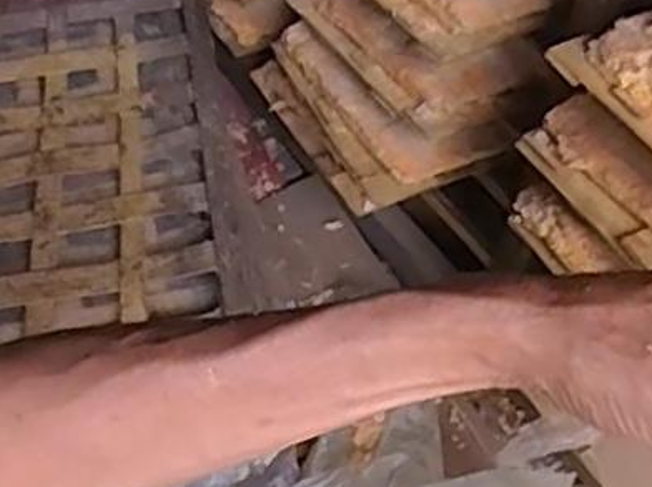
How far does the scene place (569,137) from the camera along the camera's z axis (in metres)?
0.627

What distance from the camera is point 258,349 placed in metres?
0.371

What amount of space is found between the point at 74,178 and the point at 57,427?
0.528 metres

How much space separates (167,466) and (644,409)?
0.604 ft

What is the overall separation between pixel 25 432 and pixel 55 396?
19 mm

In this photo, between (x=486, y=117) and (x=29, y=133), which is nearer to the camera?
(x=486, y=117)

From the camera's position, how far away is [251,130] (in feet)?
3.690

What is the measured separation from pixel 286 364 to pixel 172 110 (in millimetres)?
587

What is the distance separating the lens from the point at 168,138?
88.5cm

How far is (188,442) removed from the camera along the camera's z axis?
0.384 meters

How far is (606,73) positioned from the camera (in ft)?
1.816

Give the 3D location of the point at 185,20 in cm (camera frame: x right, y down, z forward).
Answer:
(-14.8, -23.5, 98.1)

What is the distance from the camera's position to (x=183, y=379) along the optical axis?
14.68 inches

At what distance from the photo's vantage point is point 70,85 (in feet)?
3.104

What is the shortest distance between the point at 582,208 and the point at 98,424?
0.367 m

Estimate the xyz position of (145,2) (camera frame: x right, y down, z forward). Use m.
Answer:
(-0.195, -0.261, 1.001)

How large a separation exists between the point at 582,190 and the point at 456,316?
29.4 centimetres

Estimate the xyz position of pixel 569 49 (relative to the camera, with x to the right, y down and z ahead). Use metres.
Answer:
(0.143, -0.115, 0.570)

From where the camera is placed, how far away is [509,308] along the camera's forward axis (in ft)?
1.161
